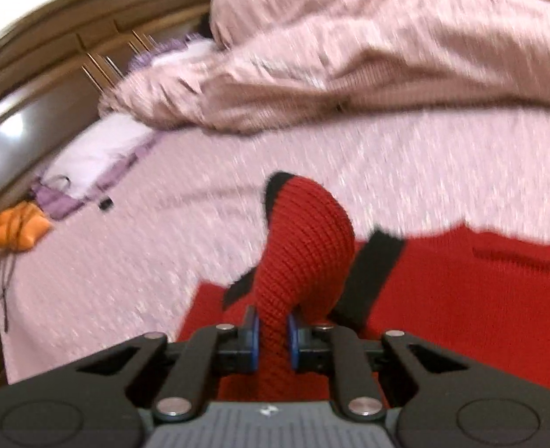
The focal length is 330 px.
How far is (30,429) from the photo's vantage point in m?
0.038

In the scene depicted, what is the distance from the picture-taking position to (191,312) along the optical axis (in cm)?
30.1

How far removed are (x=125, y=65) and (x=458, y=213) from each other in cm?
132.9

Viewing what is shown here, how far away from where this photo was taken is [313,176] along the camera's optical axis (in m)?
0.463

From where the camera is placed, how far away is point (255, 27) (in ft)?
3.268

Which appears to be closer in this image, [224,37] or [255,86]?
[255,86]

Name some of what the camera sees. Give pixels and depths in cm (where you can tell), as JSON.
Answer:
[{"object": "wooden headboard", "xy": [24, 93], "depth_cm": 86.7}, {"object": "rumpled pink quilt", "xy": [398, 49], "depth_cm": 46.2}, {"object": "red sleeve", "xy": [300, 244]}]

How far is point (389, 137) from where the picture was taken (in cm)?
48.5

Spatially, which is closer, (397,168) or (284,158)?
(397,168)

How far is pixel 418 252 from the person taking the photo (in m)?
0.277

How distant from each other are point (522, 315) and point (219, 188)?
44.5cm

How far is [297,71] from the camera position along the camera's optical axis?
1.903 feet

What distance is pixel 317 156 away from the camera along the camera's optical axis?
50.6cm

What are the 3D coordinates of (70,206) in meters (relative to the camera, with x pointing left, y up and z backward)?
(0.471, 0.044, -0.648)

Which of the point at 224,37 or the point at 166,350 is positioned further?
the point at 224,37

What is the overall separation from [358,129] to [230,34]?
2.644ft

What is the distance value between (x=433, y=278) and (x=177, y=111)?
2.432 feet

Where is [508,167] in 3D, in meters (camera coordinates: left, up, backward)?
(-0.309, 0.078, -0.347)
